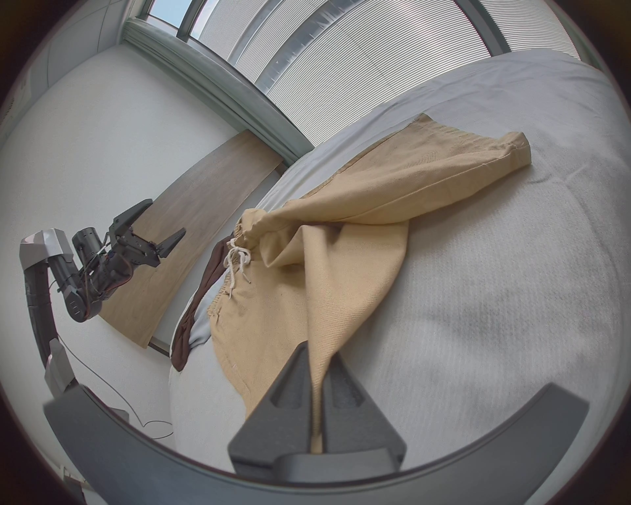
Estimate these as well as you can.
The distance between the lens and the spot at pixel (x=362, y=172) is 23.9 cm.
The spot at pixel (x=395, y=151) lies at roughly 20.9 cm from the camera.
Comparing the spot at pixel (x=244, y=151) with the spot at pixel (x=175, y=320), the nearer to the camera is the spot at pixel (x=175, y=320).
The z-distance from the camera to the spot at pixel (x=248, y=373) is 13.7 cm.
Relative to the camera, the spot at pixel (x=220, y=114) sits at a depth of 97.1 cm.
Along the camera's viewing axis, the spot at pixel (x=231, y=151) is 98.1 cm out.
